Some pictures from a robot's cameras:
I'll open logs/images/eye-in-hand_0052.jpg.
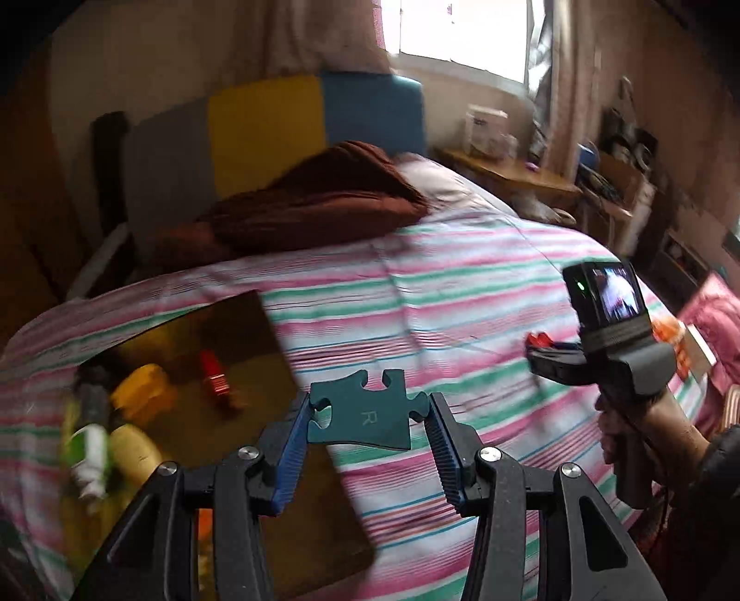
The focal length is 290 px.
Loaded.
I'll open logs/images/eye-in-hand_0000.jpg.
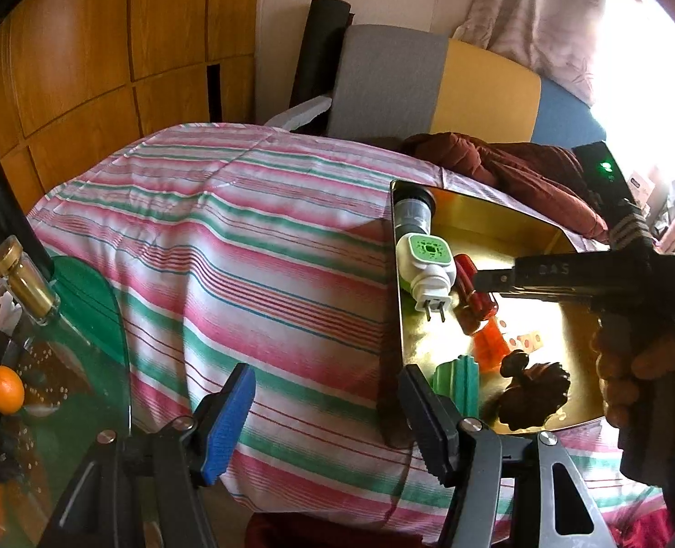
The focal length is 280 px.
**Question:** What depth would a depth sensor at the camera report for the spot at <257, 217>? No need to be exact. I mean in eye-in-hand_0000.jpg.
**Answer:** 325 mm

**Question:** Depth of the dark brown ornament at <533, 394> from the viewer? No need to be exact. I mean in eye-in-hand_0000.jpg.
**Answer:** 148 mm

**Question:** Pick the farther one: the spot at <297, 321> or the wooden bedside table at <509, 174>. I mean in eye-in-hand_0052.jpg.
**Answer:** the wooden bedside table at <509, 174>

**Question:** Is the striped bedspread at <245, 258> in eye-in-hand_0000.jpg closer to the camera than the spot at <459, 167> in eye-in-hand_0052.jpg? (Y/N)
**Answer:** Y

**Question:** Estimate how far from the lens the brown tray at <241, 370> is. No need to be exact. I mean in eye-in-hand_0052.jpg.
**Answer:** 275 mm

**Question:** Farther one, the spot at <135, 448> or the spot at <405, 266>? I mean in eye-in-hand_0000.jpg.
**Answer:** the spot at <405, 266>

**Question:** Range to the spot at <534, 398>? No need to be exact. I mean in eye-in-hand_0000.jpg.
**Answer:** 145 mm

